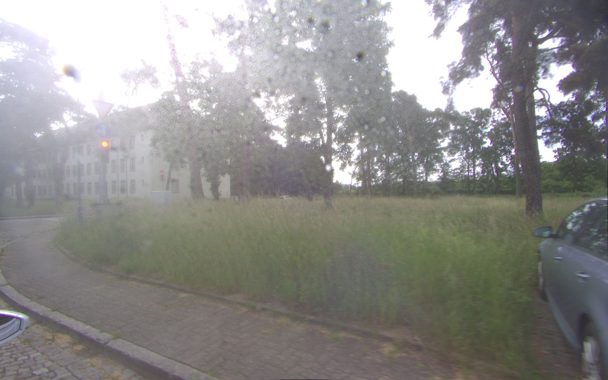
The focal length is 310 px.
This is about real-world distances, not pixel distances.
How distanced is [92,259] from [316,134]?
59.9ft

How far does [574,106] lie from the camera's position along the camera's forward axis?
9.01 m

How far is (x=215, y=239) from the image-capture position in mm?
5170

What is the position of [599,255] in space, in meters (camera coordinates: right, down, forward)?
(2.24, 0.43, 2.36)

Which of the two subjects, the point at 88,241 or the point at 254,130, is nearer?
the point at 88,241

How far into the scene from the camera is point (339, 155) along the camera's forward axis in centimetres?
2231

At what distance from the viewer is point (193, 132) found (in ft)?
59.5

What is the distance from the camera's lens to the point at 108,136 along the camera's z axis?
1195cm

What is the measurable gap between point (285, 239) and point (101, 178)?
210 ft

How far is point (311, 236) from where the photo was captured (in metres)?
4.24

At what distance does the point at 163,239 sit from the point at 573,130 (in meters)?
10.5

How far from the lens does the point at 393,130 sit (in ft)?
158

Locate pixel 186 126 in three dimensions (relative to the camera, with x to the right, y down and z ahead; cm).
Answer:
(-630, -354, 1661)

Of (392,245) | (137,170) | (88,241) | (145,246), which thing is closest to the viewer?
(392,245)

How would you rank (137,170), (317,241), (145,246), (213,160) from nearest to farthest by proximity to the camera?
(317,241), (145,246), (213,160), (137,170)

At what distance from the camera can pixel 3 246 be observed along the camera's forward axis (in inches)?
361

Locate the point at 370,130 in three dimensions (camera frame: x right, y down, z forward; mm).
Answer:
(4179, -3931, 19592)

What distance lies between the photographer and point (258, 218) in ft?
18.7

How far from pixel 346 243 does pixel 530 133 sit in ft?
30.4

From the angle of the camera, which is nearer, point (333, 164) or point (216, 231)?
point (216, 231)

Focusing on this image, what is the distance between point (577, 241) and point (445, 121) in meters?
4.99

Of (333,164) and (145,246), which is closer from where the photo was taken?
(145,246)

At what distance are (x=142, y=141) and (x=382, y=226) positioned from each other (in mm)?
54212
